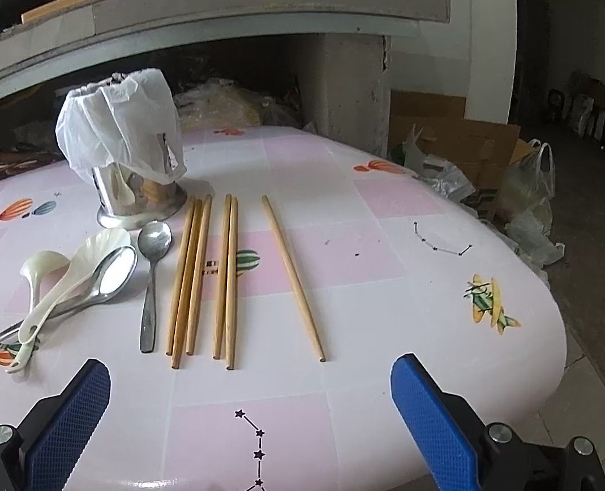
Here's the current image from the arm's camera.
Looking at this photo, is the concrete counter seen at 194,4 or the white ladle seen at 40,267 farther from where the picture was taken?
the concrete counter
What depth does the camera see the large steel spoon seen at 110,276 at, in m?
0.279 m
How much farther into the scene does the steel utensil holder seen at 133,200 lie than the white plastic bag seen at 116,129, in m?
0.061 m
distance camera the small steel spoon seen at 154,259
(Unit: m)
0.317 m
Please estimate how far point 212,67 lies from the white plastic bag seen at 116,129. (Unit: m)
0.743 m
Compare the depth of point 488,186 and the white rice paddle seen at 99,245. Which is farther?
point 488,186
